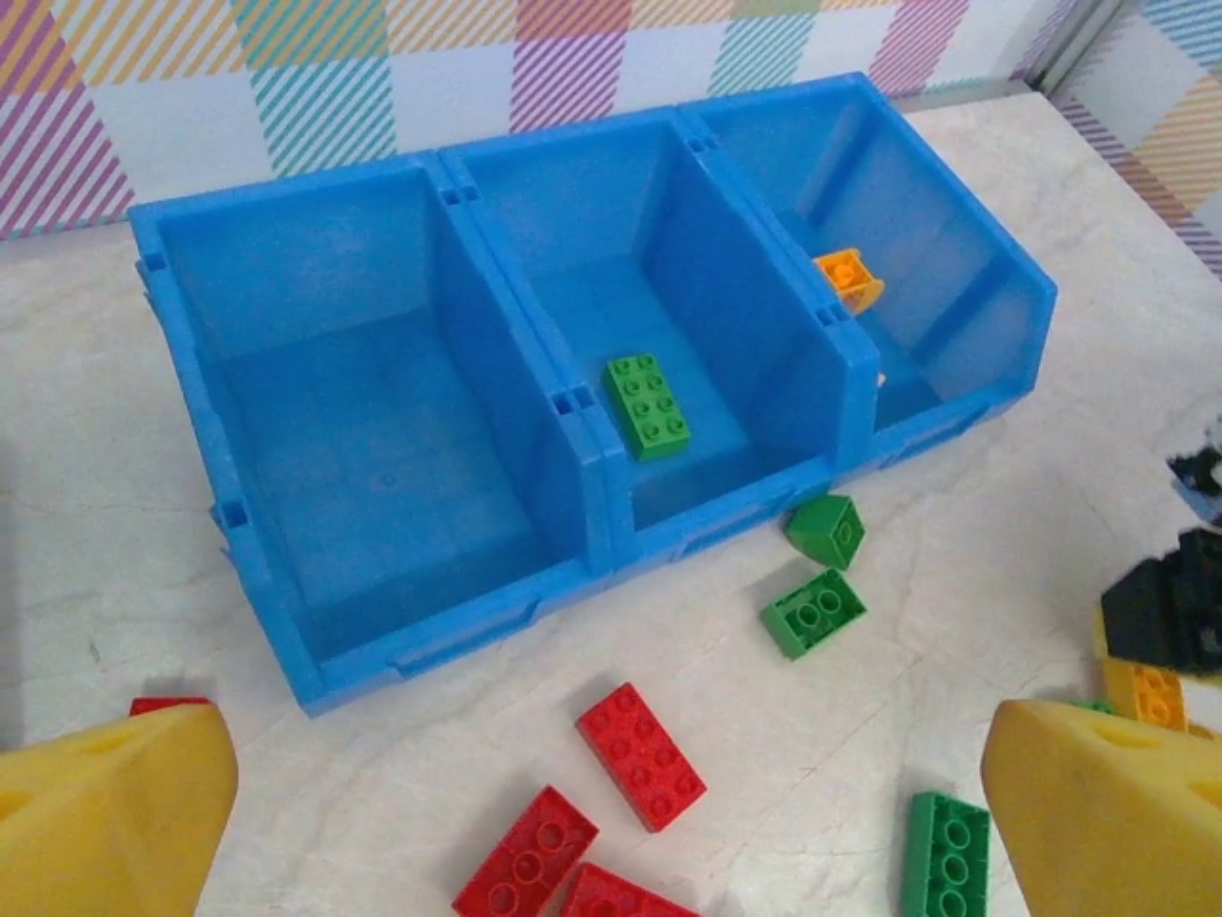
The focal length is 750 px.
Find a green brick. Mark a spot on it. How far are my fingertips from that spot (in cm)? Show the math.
Where the fingertips would meet: at (606, 744), depth ≈ 9.3 cm
Green brick: at (650, 404), depth ≈ 45.7 cm
Ahead = object depth - fingertip depth = 45.7 - 9.3 = 36.4 cm
Right of the fingertips ≈ 3.0 cm
Down from the fingertips ≈ -7.0 cm
Straight-line distance = √(ahead² + right² + down²) = √(36.4² + 3.0² + (-7.0)²) = 37.2 cm
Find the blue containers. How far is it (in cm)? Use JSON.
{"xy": [520, 316], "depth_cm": 35.9}
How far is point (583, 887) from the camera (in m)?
0.33
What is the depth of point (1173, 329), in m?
0.61
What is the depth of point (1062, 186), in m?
0.68
